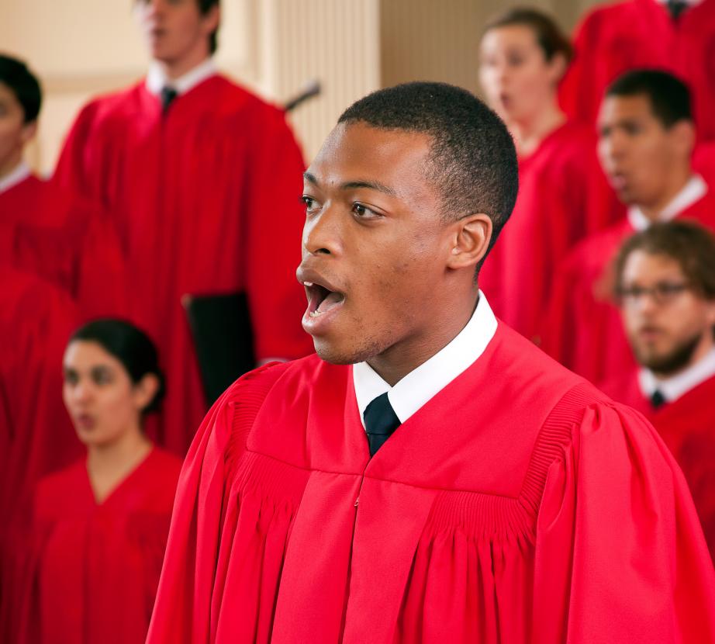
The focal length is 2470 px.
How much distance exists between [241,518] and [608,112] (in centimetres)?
495

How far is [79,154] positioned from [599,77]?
2177mm

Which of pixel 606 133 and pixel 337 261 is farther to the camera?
pixel 606 133

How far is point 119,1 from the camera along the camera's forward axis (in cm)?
1279

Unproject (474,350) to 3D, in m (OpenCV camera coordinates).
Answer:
(0.15, 0.04, 3.20)

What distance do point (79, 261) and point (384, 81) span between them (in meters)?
4.67

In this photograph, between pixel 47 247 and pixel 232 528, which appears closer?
pixel 232 528

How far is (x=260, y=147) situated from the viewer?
7871mm

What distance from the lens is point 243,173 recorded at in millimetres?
7883

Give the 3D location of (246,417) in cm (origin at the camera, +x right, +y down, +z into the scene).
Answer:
(-15, 13, 342)

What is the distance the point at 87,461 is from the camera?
6867mm

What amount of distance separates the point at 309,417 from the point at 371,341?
31cm

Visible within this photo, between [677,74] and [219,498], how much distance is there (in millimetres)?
5962

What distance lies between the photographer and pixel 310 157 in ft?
39.4

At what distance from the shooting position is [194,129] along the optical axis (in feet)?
26.2

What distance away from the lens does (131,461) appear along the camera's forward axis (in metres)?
6.82

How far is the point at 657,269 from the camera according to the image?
6828mm

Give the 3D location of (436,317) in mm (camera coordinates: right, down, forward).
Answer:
(102, -5, 3156)

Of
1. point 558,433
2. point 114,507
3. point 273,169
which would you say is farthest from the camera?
point 273,169

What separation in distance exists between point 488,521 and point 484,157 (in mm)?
474

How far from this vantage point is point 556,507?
2.91 metres

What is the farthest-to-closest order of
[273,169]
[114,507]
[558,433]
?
[273,169] > [114,507] > [558,433]

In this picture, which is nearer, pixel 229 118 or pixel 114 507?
pixel 114 507
